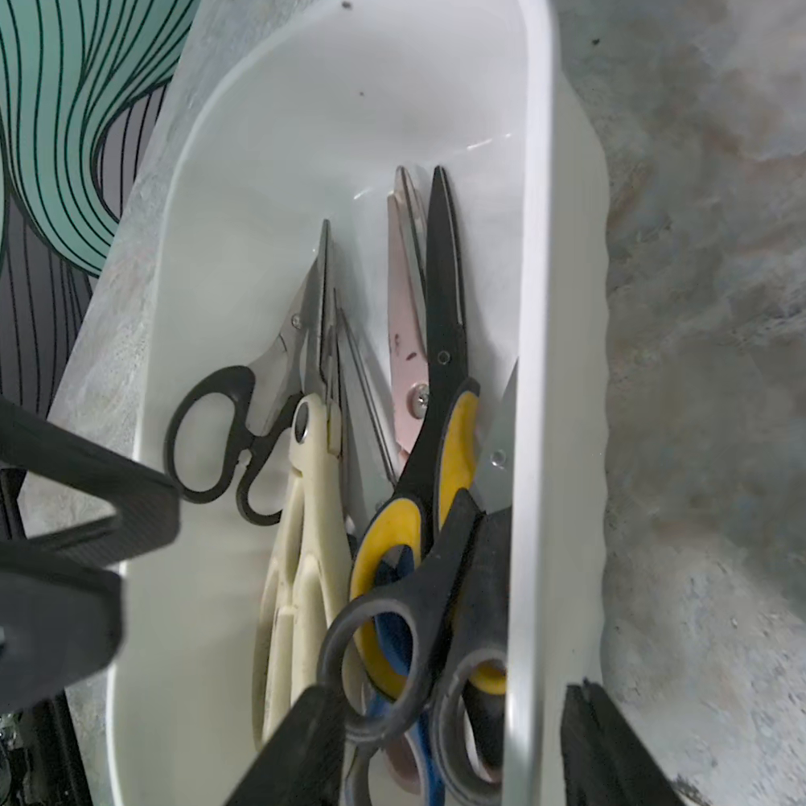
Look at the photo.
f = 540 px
What direction should the gripper shift laterally to get closer to the scissors located at (264,385)?
(A) right
(B) left
-> (B) left
What direction should the gripper shift laterally to get closer to the white storage box located at (414,74)?
(A) right
(B) left
-> (B) left
Which vertical direction in the frame gets the scissors located at (264,385) over to the white storage box located at (414,74)?
(A) up
(B) down
-> (A) up
After a forward step of 210 mm, would the gripper's fingertips sit beyond the white storage box located at (414,74)?
(A) No
(B) Yes
-> (B) Yes
